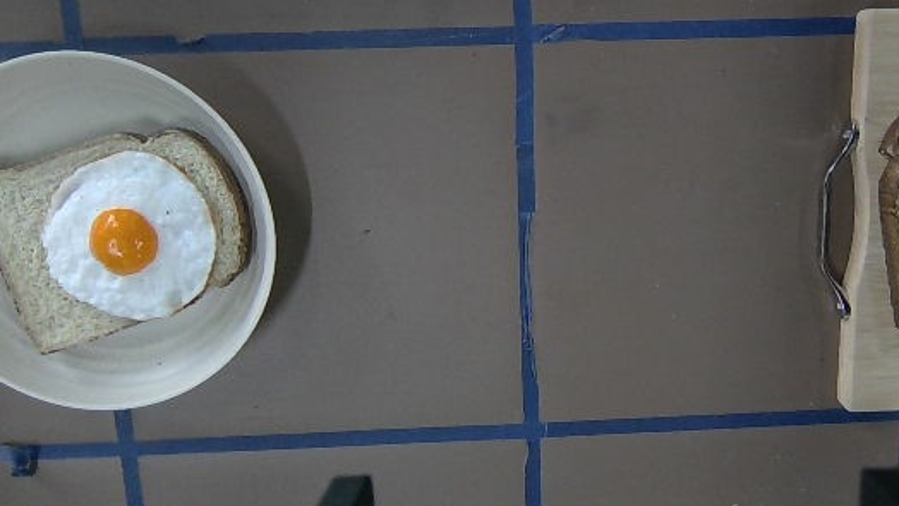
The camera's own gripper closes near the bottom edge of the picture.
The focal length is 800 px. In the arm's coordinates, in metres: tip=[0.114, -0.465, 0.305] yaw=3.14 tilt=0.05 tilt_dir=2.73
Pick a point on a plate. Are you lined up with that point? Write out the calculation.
Plate: at (66, 98)
Spot straight below the gripper: (548, 233)
Error right in the picture ~ -0.258 m
Error up in the picture ~ 0.084 m
Picture right, in the arm's axes = (cos(yaw), sin(yaw)) = (cos(3.14), sin(3.14)) = (-1.000, 0.002)
Picture up, in the arm's axes = (-sin(yaw), cos(yaw)) = (-0.002, -1.000)
Move = error right * picture right + error up * picture up = -0.258 * (-1.000, 0.002) + 0.084 * (-0.002, -1.000) = (0.258, -0.085) m
New position = tip + move = (0.114, -0.465) + (0.258, -0.085) = (0.372, -0.550) m
Length of the move = sqrt(0.258**2 + (-0.085)**2) = 0.272 m
Lined up (within 0.02 m)? 0.272 >= 0.02, so no
